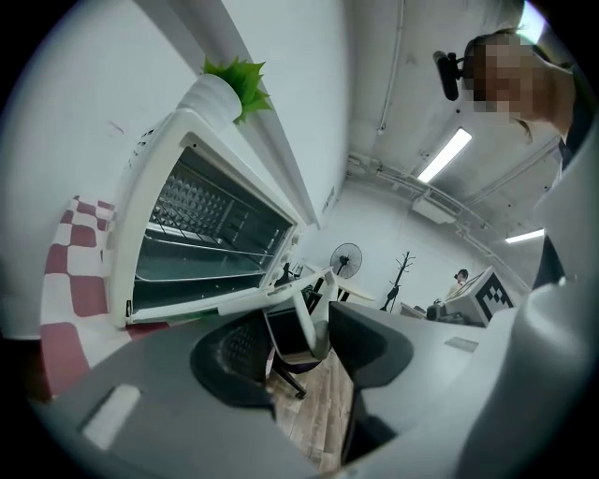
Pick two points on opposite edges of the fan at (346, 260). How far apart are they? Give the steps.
Actual size ≈ 60.9 cm
Opposite edges: (336, 249), (356, 270)
Apparent size = √((356 - 336)² + (270 - 249)²) = 29 px
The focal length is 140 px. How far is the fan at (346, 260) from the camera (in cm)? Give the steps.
Distance = focal length · actual size / apparent size = 140 · 60.9 / 29 = 294.0 cm
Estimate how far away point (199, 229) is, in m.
0.386
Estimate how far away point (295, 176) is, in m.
1.245
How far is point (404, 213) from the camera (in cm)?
293.2
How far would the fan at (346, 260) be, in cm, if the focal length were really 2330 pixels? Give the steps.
Distance = focal length · actual size / apparent size = 2330 · 60.9 / 29 = 4893.0 cm
